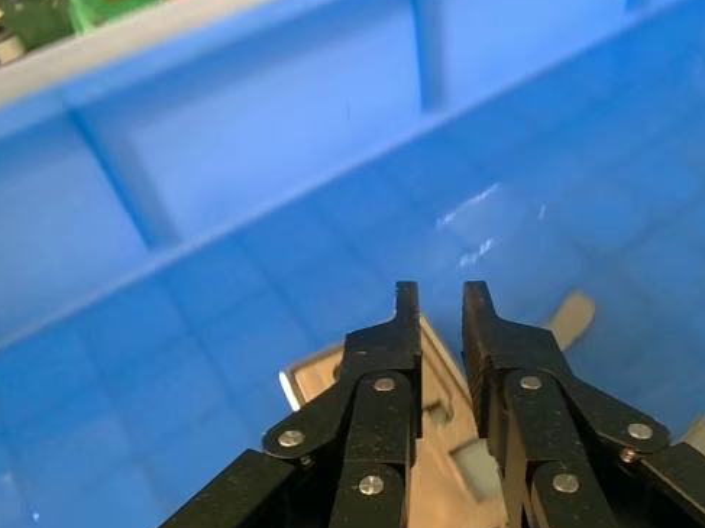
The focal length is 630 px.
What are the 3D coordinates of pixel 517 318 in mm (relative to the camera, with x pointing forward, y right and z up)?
(194, 52, -17)

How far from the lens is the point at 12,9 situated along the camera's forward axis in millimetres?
2377

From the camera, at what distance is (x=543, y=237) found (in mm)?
215

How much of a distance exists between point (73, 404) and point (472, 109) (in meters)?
0.185

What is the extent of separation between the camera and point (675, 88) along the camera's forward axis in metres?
0.259

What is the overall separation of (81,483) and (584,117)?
0.727ft

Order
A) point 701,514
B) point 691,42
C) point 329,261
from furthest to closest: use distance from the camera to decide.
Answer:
1. point 691,42
2. point 329,261
3. point 701,514

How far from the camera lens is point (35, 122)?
0.177 metres

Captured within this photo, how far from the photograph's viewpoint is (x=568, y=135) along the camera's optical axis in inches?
9.74

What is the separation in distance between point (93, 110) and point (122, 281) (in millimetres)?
62

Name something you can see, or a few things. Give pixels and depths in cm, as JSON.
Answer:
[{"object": "plate", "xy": [437, 456], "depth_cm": 16.0}]

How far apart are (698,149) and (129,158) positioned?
8.03 inches

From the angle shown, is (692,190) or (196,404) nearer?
(196,404)

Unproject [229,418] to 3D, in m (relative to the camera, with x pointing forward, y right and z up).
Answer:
(0.184, -0.035, -0.045)

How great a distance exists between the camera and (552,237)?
0.214 m

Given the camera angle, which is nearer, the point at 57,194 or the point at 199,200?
the point at 57,194

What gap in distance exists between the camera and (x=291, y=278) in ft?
0.707

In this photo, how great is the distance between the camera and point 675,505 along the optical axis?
0.088 m
